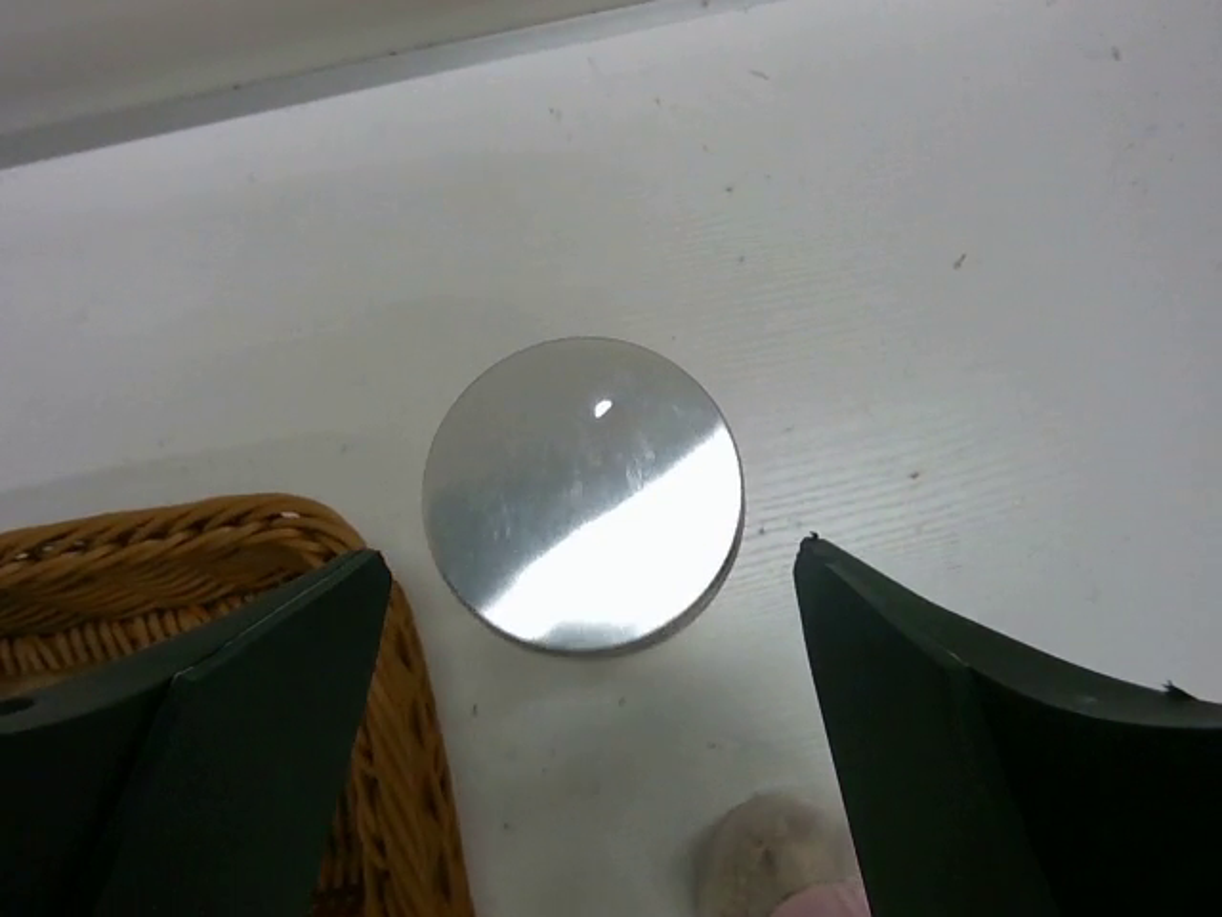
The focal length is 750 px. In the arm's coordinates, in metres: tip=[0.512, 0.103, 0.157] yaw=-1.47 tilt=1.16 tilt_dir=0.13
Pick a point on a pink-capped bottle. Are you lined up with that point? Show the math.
Pink-capped bottle: pixel (783, 860)
Where the gripper would land if lowered vertically: (589, 562)
Error right in the picture ≈ 0.051 m
Error up in the picture ≈ -0.082 m
Picture right, in the arm's axes = (cos(yaw), sin(yaw)) = (cos(-1.47), sin(-1.47)) = (0.101, -0.995)
Picture up, in the arm's axes = (-sin(yaw), cos(yaw)) = (0.995, 0.101)
Move = error right × picture right + error up × picture up = 0.051 × (0.101, -0.995) + (-0.082) × (0.995, 0.101) = (-0.076, -0.059) m
Target = tip + move = (0.512, 0.103) + (-0.076, -0.059) = (0.436, 0.044) m
Length of the move = √((-0.076)² + (-0.059)²) = 0.096 m
Lined up (within 0.02 m)? 0.096 ≥ 0.02, so no
